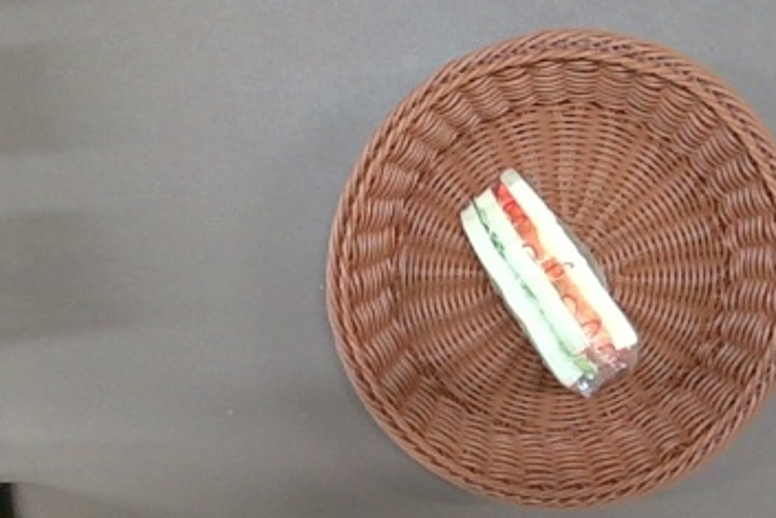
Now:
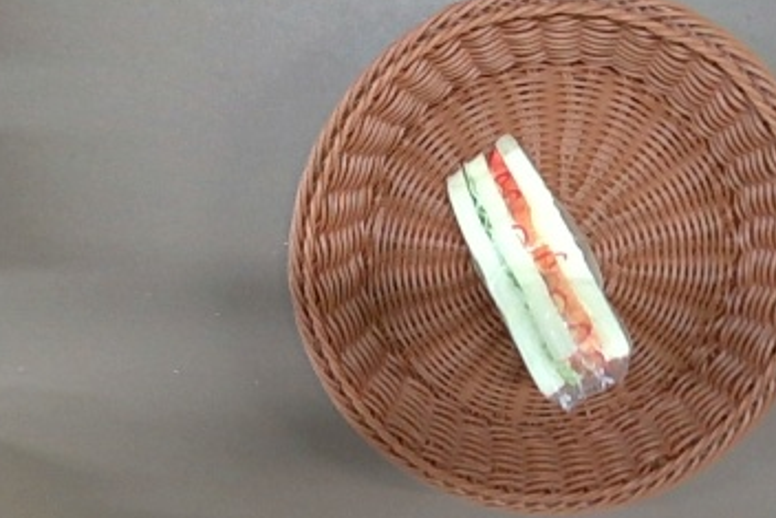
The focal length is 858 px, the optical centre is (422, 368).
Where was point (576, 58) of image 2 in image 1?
[563, 97]
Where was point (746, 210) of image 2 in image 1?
[729, 215]
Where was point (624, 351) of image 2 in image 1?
[632, 341]
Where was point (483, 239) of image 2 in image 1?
[497, 259]
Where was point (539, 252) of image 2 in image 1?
[547, 264]
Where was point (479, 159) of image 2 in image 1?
[487, 193]
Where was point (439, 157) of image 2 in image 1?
[452, 196]
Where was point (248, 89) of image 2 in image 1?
[278, 154]
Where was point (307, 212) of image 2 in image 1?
[340, 252]
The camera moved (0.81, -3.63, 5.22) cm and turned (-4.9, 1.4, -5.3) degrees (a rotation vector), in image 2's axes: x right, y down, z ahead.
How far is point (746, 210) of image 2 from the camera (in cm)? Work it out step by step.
Same point in image 1: (729, 215)
Lens distortion: small
Without the rotation = (729, 215) rotated by (4.9, -1.4, 5.3) degrees = (727, 168)
Parallax in y = 168 − 210 = -42 px
Pixels from centre = 168 − 368 = -200 px
Depth = (focal length × move down − pixels from centre × move ahead) / parallax = (858 × (-3.63) − (-200) × 5.22) / (-42) = (-3114.54 − (-1044)) / (-42) = -2070.54 / (-42) = 49.3 cm
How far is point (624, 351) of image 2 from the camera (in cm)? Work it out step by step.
Same point in image 1: (632, 341)
Lens distortion: small
Without the rotation = (632, 341) rotated by (4.9, -1.4, 5.3) degrees = (616, 286)
Parallax in y = 286 − 351 = -65 px
Pixels from centre = 286 − 368 = -82 px
Depth = (focal length × move down − pixels from centre × move ahead) / parallax = (858 × (-3.63) − (-82) × 5.22) / (-65) = (-3114.54 − (-428.04)) / (-65) = -2686.5 / (-65) = 41.3 cm
